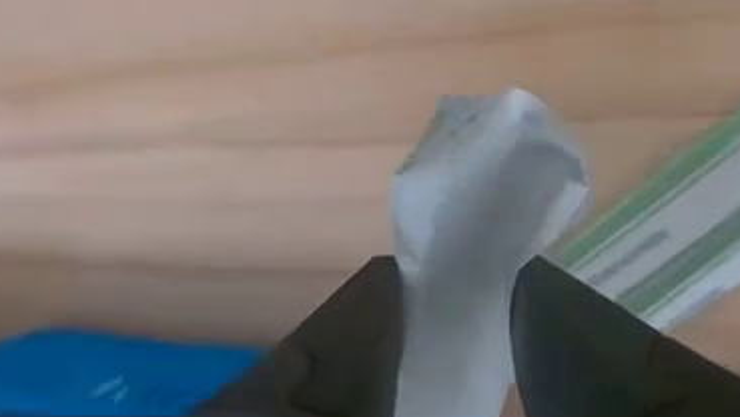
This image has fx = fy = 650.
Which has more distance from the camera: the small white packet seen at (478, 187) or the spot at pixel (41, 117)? The spot at pixel (41, 117)
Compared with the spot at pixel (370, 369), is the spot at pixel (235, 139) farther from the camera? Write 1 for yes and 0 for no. 1
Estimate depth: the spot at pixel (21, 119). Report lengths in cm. 21.3 cm
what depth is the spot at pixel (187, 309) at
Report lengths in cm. 21.1 cm
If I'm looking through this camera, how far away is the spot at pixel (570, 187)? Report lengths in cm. 10.6 cm
